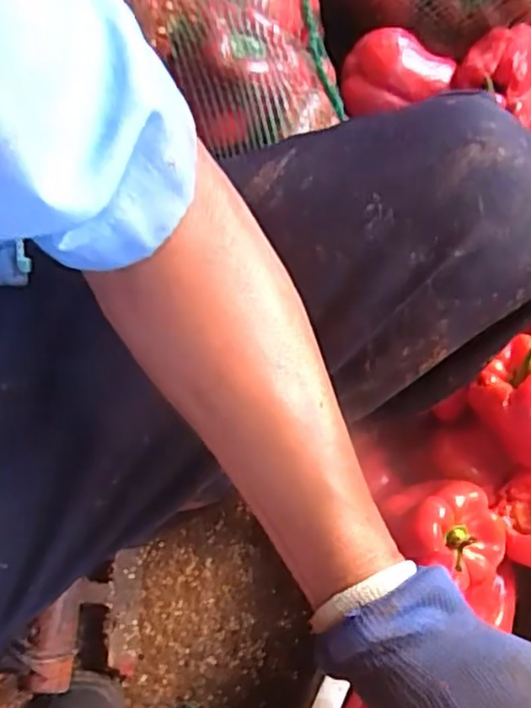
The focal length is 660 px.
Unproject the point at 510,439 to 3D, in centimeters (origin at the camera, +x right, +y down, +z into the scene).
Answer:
(20.1, 7.3, 52.8)

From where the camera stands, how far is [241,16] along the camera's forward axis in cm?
58.2

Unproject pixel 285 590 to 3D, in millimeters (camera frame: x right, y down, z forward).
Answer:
(21, 251, 665)

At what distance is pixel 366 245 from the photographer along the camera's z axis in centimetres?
31.5

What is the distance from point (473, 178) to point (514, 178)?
0.018m

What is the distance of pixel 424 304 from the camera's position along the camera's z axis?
30.8 centimetres

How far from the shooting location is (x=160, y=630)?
63.3cm

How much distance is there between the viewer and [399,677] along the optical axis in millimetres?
240

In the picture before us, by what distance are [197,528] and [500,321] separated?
0.436 meters

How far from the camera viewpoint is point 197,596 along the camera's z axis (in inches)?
25.32

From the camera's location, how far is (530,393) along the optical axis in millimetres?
503

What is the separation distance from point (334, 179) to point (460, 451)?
0.315 meters

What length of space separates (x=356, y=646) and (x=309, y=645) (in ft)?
1.277

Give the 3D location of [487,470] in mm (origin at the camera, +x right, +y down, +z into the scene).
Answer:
(194, 104, 558)

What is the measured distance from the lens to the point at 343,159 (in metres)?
0.327

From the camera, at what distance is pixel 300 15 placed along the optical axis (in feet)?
2.145

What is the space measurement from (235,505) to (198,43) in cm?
40.3

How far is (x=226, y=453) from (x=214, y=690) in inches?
16.60
